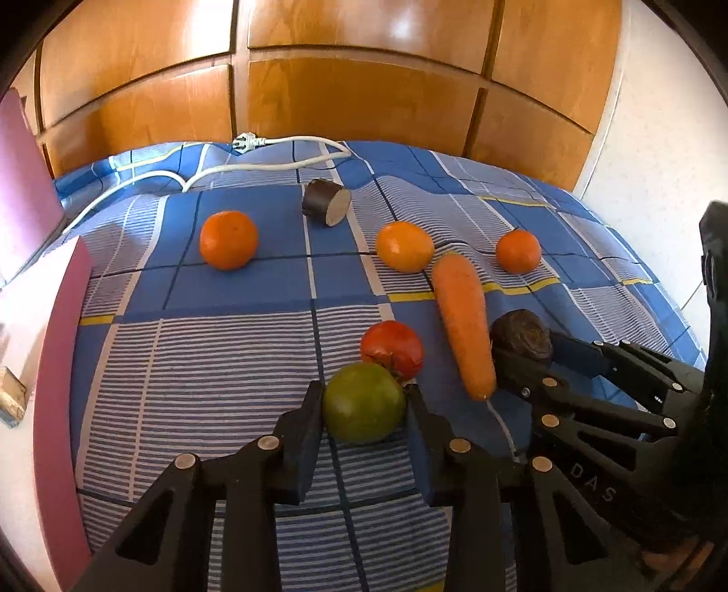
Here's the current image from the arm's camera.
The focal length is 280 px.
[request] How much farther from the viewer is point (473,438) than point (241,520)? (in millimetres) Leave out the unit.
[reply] 67
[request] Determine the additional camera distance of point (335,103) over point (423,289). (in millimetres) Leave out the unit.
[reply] 142
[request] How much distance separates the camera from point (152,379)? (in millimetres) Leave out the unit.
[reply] 110
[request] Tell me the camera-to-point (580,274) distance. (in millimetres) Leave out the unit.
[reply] 228
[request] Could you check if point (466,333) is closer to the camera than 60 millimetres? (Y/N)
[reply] N
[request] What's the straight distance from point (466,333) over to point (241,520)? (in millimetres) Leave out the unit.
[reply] 126
